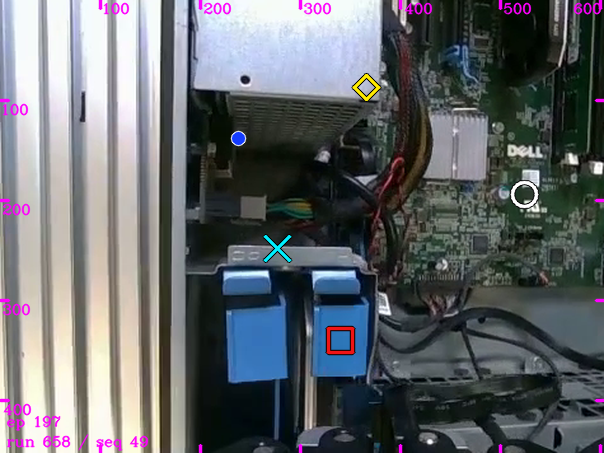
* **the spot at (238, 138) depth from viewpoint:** 10.2 inches.
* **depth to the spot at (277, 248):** 7.0 inches.
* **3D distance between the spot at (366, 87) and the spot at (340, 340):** 3.5 inches.
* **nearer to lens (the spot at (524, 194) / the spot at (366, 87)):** The spot at (366, 87).
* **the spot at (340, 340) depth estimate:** 7.1 inches.
